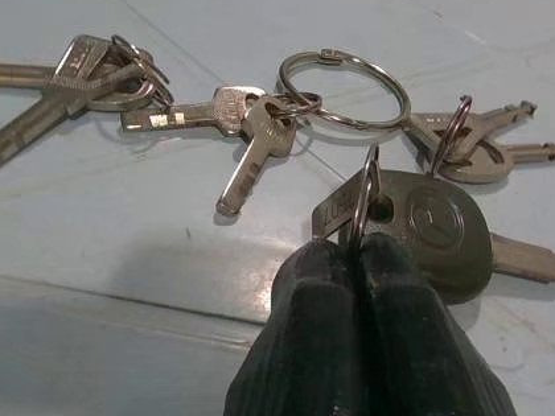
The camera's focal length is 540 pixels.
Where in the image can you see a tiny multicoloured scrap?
This image doesn't seem to have a tiny multicoloured scrap in it.

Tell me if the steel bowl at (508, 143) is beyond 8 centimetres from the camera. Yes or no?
This image doesn't seem to have a steel bowl in it.

What depth would a depth sensor at the camera report for the keys at (271, 132)? Round it. Tell me briefly.
Depth: 14 centimetres.

